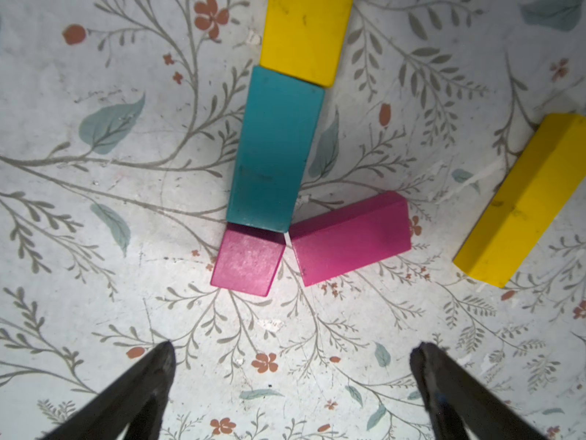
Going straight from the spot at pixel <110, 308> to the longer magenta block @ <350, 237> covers 130 mm.
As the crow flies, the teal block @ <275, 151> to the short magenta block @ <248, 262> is 50 mm.
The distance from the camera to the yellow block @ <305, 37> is 89 mm.
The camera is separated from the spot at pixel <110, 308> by 134 mm.
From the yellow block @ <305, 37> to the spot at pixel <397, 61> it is 47 mm.
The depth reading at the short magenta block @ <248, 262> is 118 mm.
